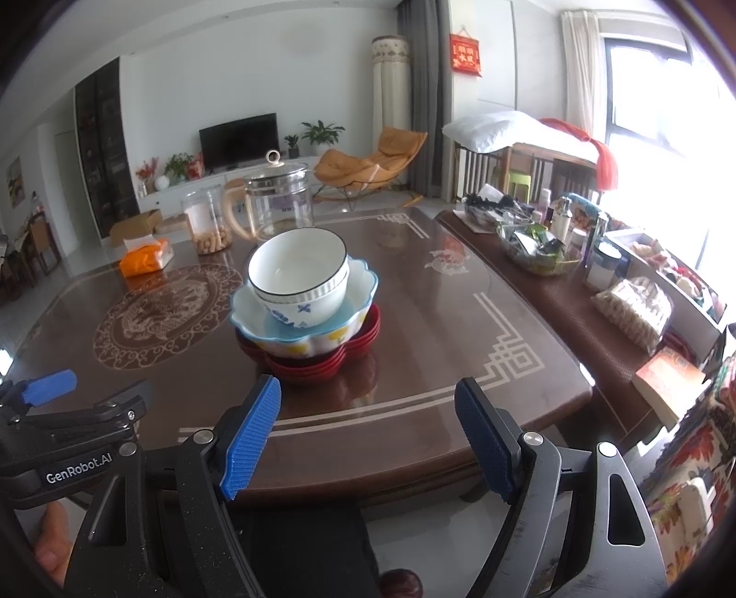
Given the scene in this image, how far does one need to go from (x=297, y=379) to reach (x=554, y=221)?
87.8 centimetres

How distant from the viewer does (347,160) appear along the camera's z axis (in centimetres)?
208.3

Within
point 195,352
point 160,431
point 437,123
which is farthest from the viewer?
point 437,123

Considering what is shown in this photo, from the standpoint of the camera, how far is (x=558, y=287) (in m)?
0.57

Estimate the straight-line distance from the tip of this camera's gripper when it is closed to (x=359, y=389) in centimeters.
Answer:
19.4

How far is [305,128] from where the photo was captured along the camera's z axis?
2.51 metres

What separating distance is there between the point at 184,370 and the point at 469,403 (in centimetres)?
37.8

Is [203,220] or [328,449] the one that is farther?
[203,220]

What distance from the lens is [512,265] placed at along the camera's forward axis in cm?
65.3

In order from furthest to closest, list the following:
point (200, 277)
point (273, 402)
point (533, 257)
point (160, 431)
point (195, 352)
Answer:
point (533, 257) → point (200, 277) → point (195, 352) → point (160, 431) → point (273, 402)

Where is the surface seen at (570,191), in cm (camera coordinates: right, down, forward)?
(221.3, -121.4, 228.1)

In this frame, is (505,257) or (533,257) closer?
(533,257)

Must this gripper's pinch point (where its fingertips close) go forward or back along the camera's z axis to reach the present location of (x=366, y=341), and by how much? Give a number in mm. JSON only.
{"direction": "forward", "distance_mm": 186}

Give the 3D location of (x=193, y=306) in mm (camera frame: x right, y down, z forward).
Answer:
(-312, 3, 453)

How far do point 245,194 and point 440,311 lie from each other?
475 millimetres

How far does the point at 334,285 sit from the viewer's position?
28.4 centimetres

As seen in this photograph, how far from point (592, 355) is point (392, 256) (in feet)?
1.49

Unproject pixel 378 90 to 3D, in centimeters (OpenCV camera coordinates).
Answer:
(14.3, -209.7, 221.0)

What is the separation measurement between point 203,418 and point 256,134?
3.00 metres

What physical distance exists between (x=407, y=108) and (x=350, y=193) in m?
1.20

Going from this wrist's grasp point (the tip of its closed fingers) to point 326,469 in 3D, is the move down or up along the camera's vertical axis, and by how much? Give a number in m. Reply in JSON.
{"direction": "down", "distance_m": 0.120}

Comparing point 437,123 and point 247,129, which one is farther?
point 247,129

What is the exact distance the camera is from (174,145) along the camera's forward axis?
2223mm

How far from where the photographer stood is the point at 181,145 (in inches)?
88.53

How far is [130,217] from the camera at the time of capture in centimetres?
238.8

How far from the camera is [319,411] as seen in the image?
291mm

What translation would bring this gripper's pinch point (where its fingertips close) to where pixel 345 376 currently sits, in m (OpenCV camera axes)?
(-0.024, 0.049, 0.201)
